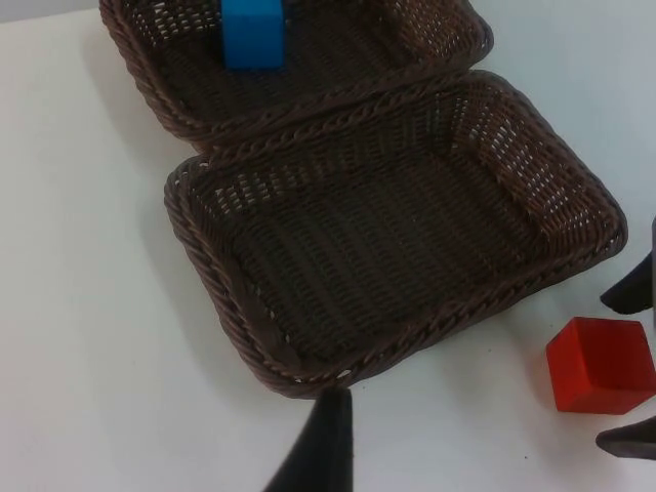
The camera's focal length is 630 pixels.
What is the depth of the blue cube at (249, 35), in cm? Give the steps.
Physical size ≈ 5.0 cm
Endpoints: (222, 35), (283, 35)
Size in the image = 283 - 222 = 61 px
Depth = focal length * physical size / size in the image = 630 * 5.0 / 61 = 51.6 cm
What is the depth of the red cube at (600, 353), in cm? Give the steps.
Physical size ≈ 6.5 cm
Endpoints: (600, 319), (600, 413)
Size in the image = 413 - 319 = 94 px
Depth = focal length * physical size / size in the image = 630 * 6.5 / 94 = 43.6 cm
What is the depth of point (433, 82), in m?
0.502
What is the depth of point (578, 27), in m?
0.671
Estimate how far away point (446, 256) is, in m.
0.480
